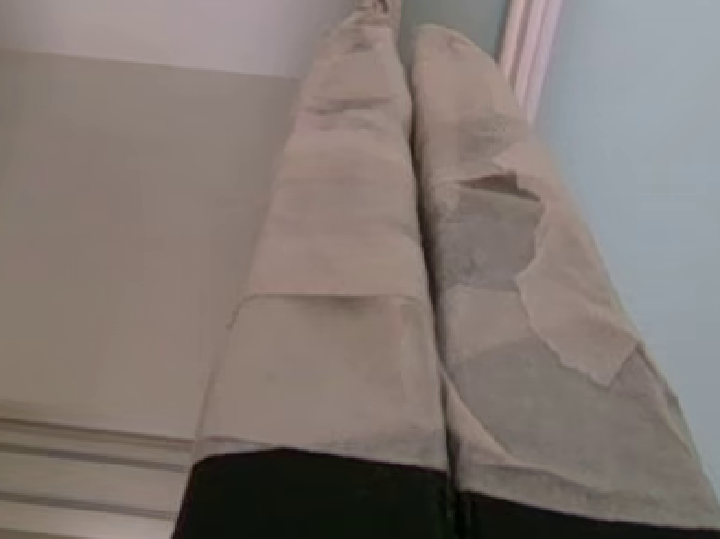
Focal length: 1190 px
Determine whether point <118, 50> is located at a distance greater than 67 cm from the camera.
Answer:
yes
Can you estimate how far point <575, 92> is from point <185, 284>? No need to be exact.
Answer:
46 cm
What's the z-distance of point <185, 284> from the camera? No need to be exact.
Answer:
94 cm
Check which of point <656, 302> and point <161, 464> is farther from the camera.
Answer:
point <161, 464>
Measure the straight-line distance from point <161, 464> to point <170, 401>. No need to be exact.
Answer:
5 cm
